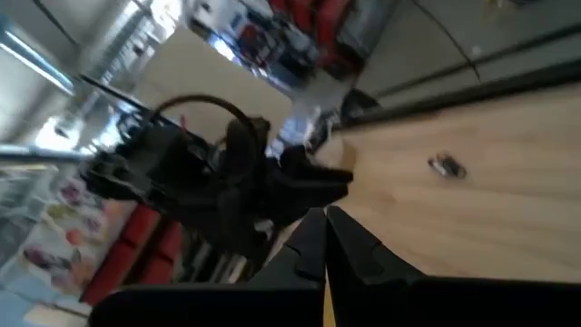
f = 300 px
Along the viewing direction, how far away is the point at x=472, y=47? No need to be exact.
1.86 metres
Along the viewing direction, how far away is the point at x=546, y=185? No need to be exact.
0.27 metres
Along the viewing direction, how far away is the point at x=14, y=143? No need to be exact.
3.14 metres
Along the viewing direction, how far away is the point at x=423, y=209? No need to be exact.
0.39 metres
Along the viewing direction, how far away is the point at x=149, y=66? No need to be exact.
0.46 metres
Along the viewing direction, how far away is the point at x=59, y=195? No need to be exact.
2.18 metres
